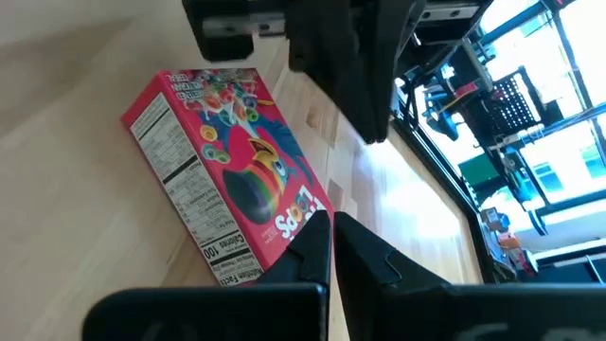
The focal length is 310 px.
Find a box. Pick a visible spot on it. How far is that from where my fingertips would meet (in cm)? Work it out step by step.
Where the fingertips would meet: at (338, 223), depth ≈ 10.9 cm
Box: at (203, 119), depth ≈ 14.8 cm
Ahead = object depth - fingertip depth = 14.8 - 10.9 = 3.9 cm
Right of the fingertips ≈ -6.2 cm
Down from the fingertips ≈ -4.3 cm
Distance = √(ahead² + right² + down²) = √(3.9² + (-6.2)² + (-4.3)²) = 8.5 cm
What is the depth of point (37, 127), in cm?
12.9
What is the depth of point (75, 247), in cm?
12.2
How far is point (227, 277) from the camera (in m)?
0.158
